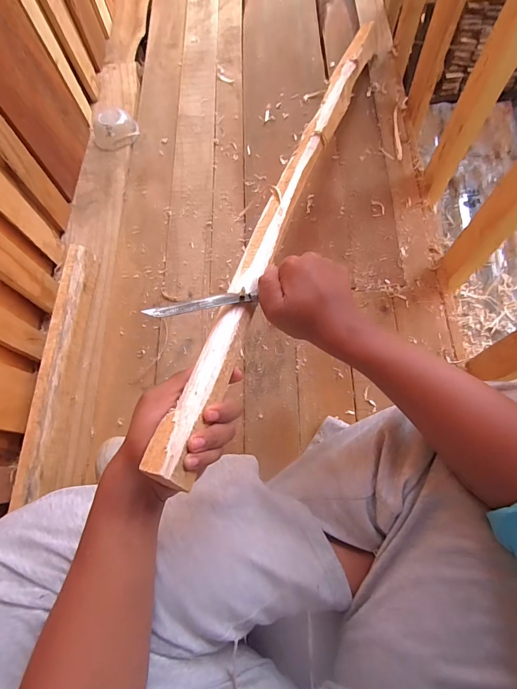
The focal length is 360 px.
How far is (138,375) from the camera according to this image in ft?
1.977

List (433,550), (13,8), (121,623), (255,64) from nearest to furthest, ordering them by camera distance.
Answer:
(121,623)
(433,550)
(13,8)
(255,64)

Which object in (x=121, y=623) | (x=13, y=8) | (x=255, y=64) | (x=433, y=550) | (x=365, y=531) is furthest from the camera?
(x=255, y=64)

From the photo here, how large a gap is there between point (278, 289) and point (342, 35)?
87.4 cm

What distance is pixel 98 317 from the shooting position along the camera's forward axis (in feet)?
2.099

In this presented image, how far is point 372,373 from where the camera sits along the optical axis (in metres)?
0.363

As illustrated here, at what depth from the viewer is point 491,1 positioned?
596 millimetres

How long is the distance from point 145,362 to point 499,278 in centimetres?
107.9

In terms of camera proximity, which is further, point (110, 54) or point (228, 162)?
point (110, 54)

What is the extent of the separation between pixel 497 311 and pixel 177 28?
117.4cm

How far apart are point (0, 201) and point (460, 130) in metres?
0.733

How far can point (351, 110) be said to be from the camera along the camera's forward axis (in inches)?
30.49

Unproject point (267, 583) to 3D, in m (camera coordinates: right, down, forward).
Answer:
(0.009, 0.244, 0.370)

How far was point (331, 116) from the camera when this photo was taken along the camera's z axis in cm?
58.8

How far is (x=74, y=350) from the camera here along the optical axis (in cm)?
60.0

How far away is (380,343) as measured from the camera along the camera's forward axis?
1.166ft

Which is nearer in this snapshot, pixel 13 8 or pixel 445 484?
pixel 445 484

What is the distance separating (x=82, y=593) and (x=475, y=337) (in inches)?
46.02

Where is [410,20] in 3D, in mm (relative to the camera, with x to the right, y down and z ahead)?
(339, -725, 810)

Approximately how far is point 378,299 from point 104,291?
0.488m

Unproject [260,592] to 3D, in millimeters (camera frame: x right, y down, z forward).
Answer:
(2, 251, 367)

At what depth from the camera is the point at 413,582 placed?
35.3 centimetres
